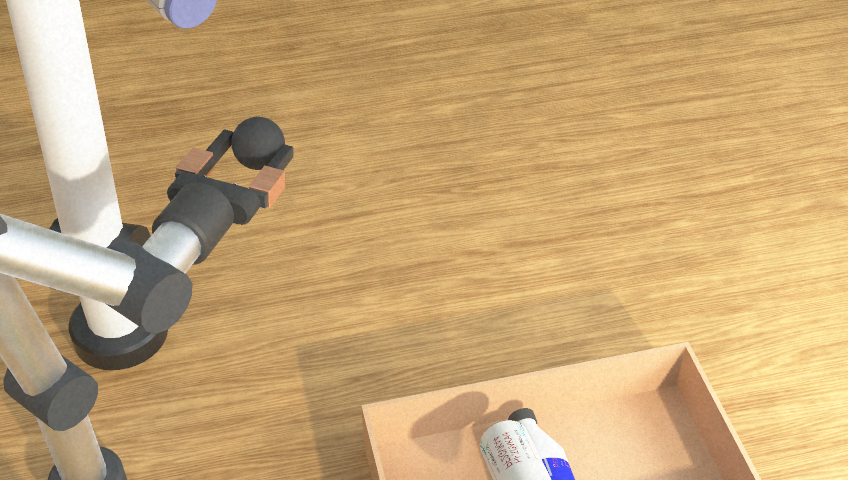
### Estimate the distance between the camera and the ball at (256,142).
1.18 metres

### Between pixel (447,13) and the ball at (256,142), what's the distance?
0.80 metres

### 1 metre — is pixel (654,288) closer than that to the camera? True or false?
false

### Could you estimate how far pixel (847,178) is from the camera?
1.60 metres

